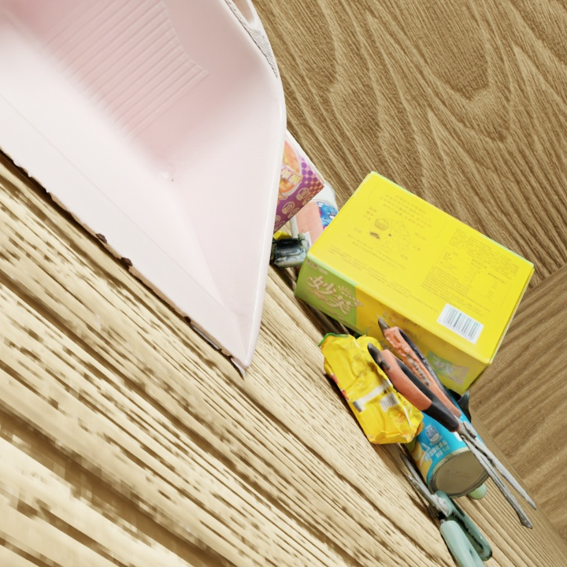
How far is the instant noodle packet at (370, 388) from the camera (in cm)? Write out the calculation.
Edge pixels: (338, 334), (404, 443)
True span parallel to the image plane ≈ 11.3 cm
Span in pixels = sqrt((404 - 338)^2 + (443 - 334)^2) = 127 px
Focal length ≈ 720 px
Depth = focal length * true span / span in pixels = 720 * 11.3 / 127 = 64.1 cm
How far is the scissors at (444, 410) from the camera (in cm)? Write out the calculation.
Edge pixels: (384, 336), (532, 526)
True span parallel to the image plane ≈ 21.1 cm
Span in pixels = sqrt((532 - 384)^2 + (526 - 336)^2) = 241 px
Depth = focal length * true span / span in pixels = 720 * 21.1 / 241 = 63.0 cm
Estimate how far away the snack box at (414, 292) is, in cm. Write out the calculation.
Edge pixels: (326, 226), (505, 333)
True span parallel to the image plane ≈ 21.9 cm
Span in pixels = sqrt((505 - 326)^2 + (333 - 226)^2) = 209 px
Depth = focal length * true span / span in pixels = 720 * 21.9 / 209 = 75.4 cm
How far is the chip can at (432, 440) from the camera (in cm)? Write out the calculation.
Edge pixels: (356, 338), (477, 499)
True span parallel to the image plane ≈ 21.1 cm
Span in pixels = sqrt((477 - 356)^2 + (499 - 338)^2) = 201 px
Depth = focal length * true span / span in pixels = 720 * 21.1 / 201 = 75.6 cm
